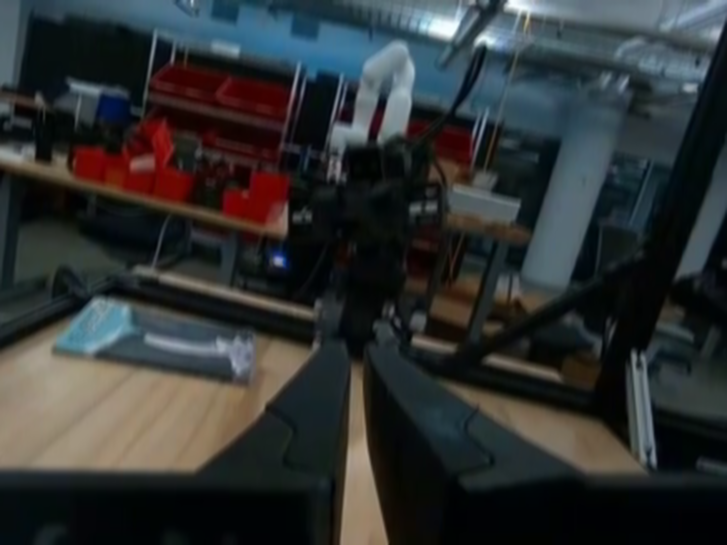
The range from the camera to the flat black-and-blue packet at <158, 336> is 2 ft.
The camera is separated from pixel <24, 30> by 15 ft.
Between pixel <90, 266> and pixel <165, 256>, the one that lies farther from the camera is pixel <90, 266>.
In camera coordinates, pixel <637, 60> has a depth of 17 ft.
